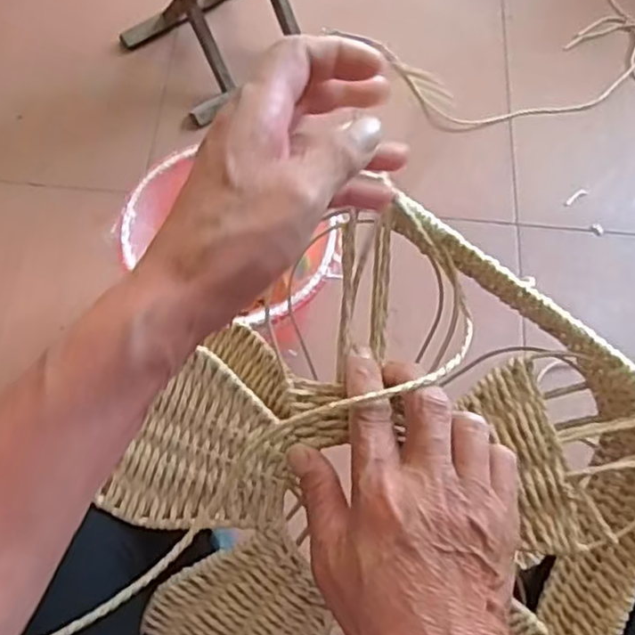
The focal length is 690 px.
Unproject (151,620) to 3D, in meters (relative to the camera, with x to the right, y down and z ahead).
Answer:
(-0.104, 0.188, 0.426)

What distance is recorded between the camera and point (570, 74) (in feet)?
3.968

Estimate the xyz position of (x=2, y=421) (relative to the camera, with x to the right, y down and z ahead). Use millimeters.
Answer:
(-125, 41, 264)

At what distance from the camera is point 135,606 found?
0.432 meters

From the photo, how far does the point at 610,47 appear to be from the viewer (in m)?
1.238

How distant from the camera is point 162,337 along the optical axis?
0.921 ft

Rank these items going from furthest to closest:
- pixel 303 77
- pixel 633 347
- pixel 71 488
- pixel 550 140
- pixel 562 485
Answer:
pixel 550 140 > pixel 633 347 > pixel 562 485 > pixel 303 77 > pixel 71 488

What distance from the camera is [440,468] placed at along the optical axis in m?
0.357

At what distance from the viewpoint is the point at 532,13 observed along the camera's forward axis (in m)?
1.265

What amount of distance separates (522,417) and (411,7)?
1037 millimetres

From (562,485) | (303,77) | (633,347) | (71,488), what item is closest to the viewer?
(71,488)

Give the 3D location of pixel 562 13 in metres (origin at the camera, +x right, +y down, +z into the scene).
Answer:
(0.434, -0.545, 1.269)

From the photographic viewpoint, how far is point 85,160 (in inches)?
42.79

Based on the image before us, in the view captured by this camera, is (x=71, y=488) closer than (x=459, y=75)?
Yes

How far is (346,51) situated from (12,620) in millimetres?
299

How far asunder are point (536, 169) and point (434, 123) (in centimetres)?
17.7

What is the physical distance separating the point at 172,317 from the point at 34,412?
0.067 metres

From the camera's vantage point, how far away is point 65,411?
270 mm

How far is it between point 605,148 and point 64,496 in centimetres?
109.5

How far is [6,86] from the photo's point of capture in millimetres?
1139

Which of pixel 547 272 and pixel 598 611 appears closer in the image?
pixel 598 611

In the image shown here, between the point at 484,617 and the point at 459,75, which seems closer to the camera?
the point at 484,617

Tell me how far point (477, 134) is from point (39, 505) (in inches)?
40.11
